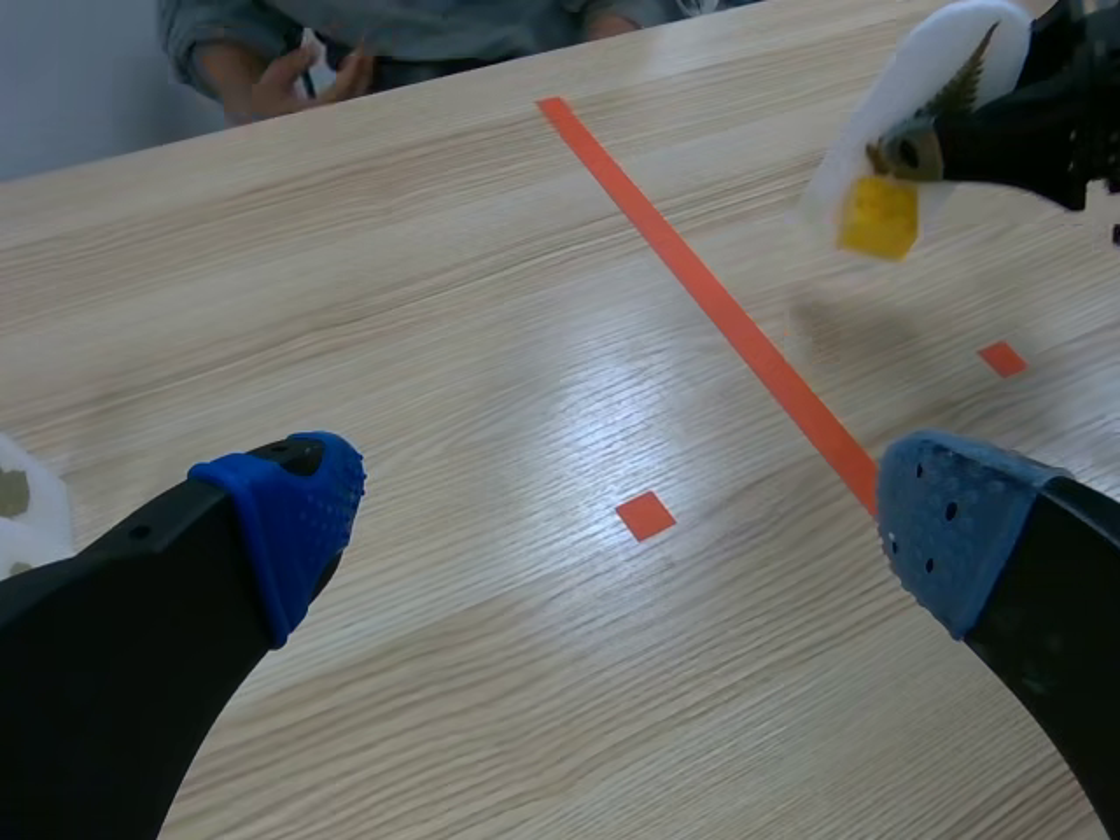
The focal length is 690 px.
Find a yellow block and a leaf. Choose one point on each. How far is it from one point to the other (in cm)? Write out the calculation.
Yellow block: pixel (877, 212), depth ~ 33.0 cm
Leaf: pixel (970, 72), depth ~ 28.8 cm
Difference across the image ~ 5.0 cm
Depth difference = 33.0 - 28.8 = 4.2 cm
Distance = sqrt(difference across the image**2 + depth difference**2) = sqrt(5.0**2 + 4.2**2) = 6.5 cm
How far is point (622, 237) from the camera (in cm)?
40.8
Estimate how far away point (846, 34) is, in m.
0.544
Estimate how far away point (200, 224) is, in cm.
41.5
